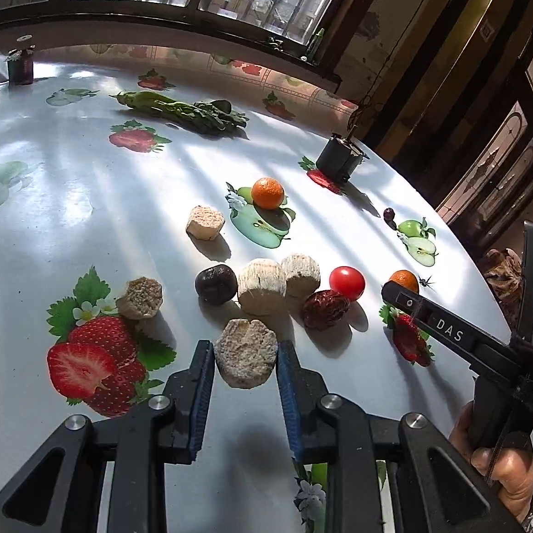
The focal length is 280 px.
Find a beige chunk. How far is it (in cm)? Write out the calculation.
Location: (140, 301)
Endpoints: (139, 277), (139, 319)
Size in pixels = 319 − 277 = 42 px
Physical size ≈ 2.3 cm
Depth = focal length × physical size ÷ size in pixels = 280 × 2.3 ÷ 42 = 15.3 cm
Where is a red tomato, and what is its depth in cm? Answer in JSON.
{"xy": [346, 280], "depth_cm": 21.9}
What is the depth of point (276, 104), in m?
0.535
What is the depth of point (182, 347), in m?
0.160
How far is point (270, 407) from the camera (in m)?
0.154
